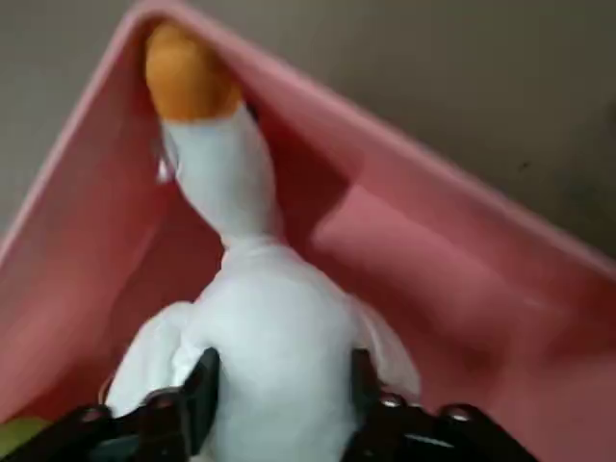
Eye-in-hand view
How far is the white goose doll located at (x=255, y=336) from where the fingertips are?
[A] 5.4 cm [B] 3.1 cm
B
